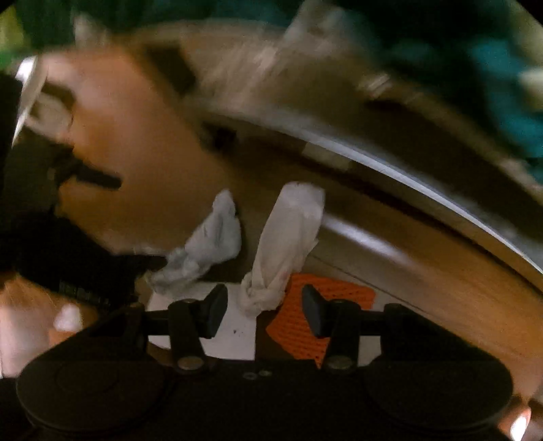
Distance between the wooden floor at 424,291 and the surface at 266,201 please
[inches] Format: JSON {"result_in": 7.7}
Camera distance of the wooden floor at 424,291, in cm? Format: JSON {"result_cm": 22.3}
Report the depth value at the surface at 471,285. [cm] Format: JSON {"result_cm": 21.0}
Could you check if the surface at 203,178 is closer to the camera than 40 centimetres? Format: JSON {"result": true}
